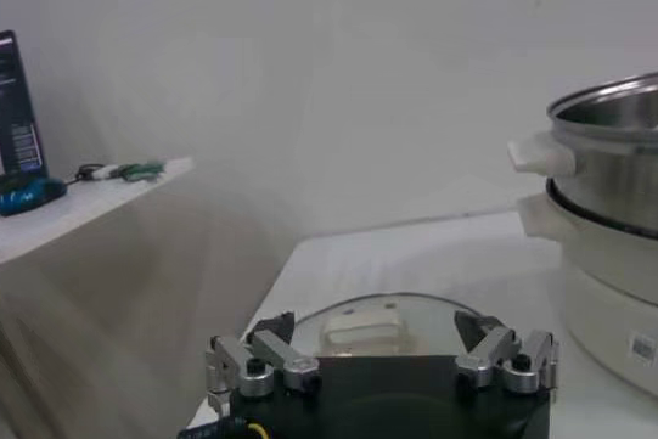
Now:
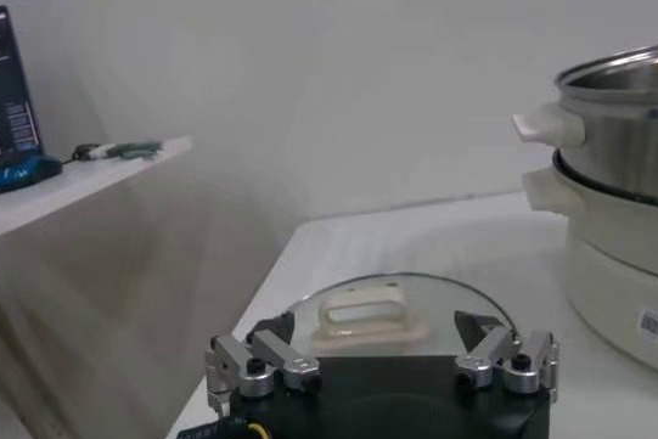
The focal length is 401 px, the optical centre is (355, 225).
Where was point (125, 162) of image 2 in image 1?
[129, 184]
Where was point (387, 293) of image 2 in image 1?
[385, 316]
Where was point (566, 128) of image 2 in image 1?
[557, 159]
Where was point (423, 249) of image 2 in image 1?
[422, 268]
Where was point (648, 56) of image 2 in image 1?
[637, 85]
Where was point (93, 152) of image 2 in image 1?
[96, 173]
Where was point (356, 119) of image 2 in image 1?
[355, 139]
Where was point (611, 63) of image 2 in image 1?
[601, 92]
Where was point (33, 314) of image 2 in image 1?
[32, 330]
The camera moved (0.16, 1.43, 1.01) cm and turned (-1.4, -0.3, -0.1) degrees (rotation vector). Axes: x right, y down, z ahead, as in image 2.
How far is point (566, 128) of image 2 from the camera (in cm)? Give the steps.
In image 1: (557, 159)
Lens distortion: small
Corrected for the turn = (557, 159) rotated by (1.4, 0.3, 0.1) degrees = (561, 149)
Disparity in y = 149 - 128 = 21 px
Pixels from centre = 149 - 225 = -76 px
Depth = (focal length × move down - pixels from centre × move ahead) / disparity = (401 × 1.43 - (-76) × 1.01) / 21 = (573.43 - (-76.76)) / 21 = 650.19 / 21 = 31.0 cm
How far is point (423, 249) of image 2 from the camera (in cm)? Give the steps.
In image 1: (422, 268)
Lens distortion: small
Corrected for the turn = (422, 268) rotated by (1.4, 0.3, 0.1) degrees = (424, 258)
Disparity in y = 258 - 249 = 9 px, too small to triangulate
Depth by eye ≈ 57.2 cm
